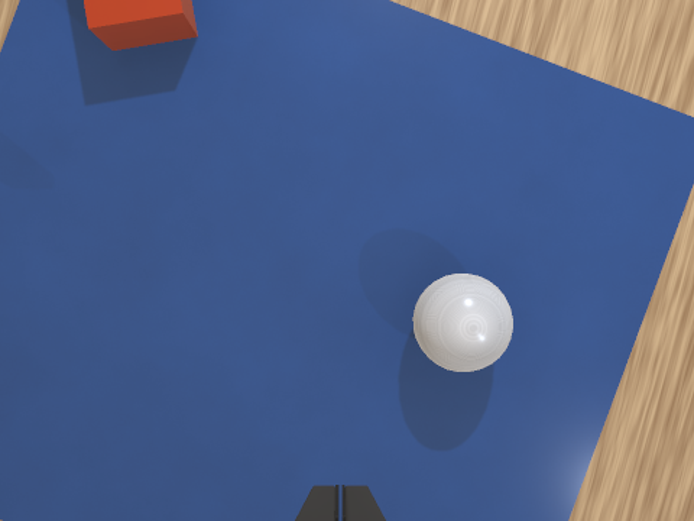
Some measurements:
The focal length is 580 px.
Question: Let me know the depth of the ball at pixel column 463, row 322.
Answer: 23.3 centimeters

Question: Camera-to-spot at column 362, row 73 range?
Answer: 27.5 centimeters

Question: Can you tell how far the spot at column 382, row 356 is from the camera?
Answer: 27.5 centimeters

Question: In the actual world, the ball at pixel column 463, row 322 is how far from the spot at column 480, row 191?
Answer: 7.3 centimeters

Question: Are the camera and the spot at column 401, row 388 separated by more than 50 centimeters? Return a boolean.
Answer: false

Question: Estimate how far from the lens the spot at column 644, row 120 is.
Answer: 27.7 centimeters

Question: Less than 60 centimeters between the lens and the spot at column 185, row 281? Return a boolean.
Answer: true

